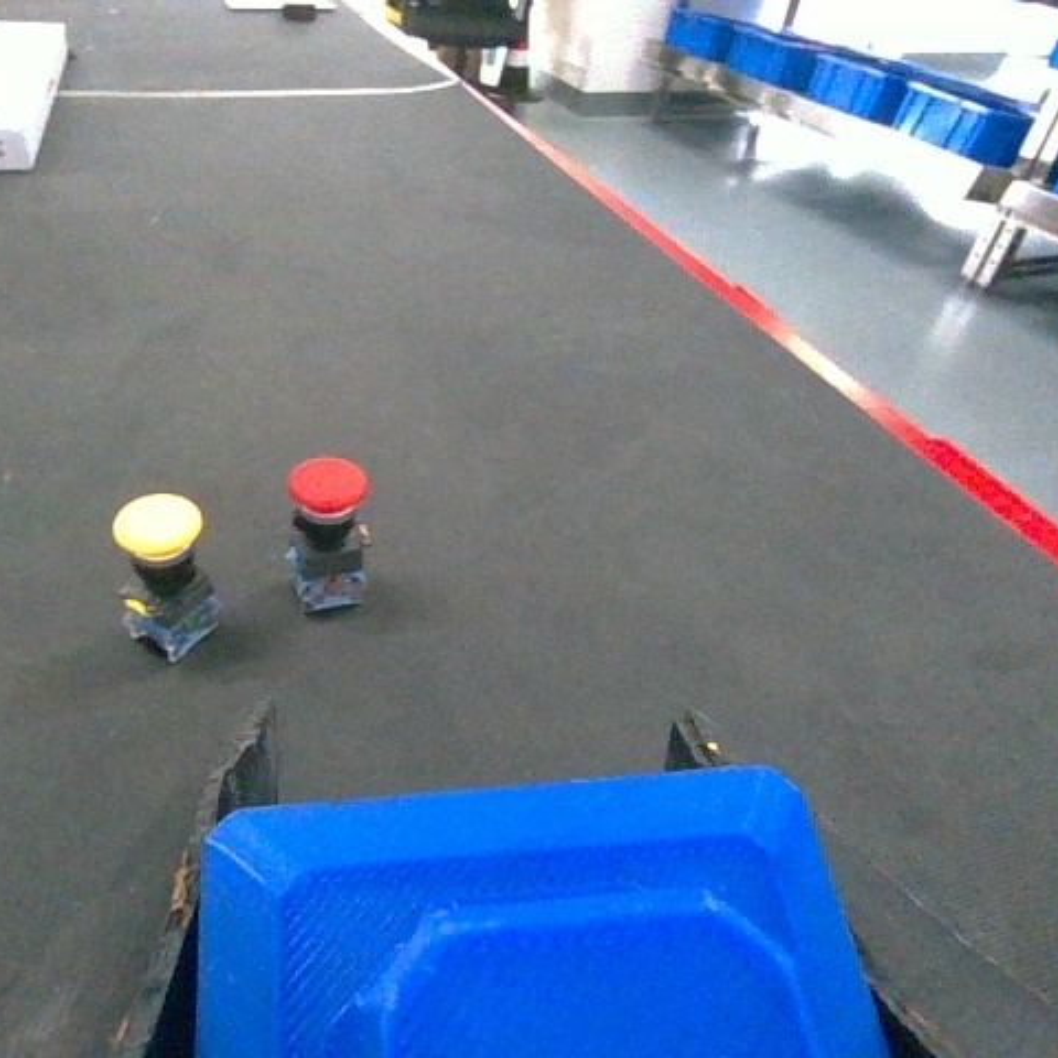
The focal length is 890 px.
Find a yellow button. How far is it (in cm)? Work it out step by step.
Location: (159, 527)
Edges: (113, 529), (201, 529)
Size in the image = 201 − 113 = 88 px
Physical size ≈ 3.9 cm
Distance = focal length × physical size ÷ size in the image = 890 × 3.9 ÷ 88 = 39.4 cm
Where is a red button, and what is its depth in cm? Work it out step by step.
Location: (325, 486)
Edges: (289, 487), (366, 487)
Size in the image = 366 − 289 = 77 px
Physical size ≈ 3.7 cm
Distance = focal length × physical size ÷ size in the image = 890 × 3.7 ÷ 77 = 42.8 cm
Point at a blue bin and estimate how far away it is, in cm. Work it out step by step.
Location: (644, 913)
Edges: (201, 912), (840, 912)
Size in the image = 840 − 201 = 639 px
Physical size ≈ 4.6 cm
Distance = focal length × physical size ÷ size in the image = 890 × 4.6 ÷ 639 = 6.4 cm
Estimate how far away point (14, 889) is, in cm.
35.0
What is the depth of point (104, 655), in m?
0.444
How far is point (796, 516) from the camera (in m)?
0.572
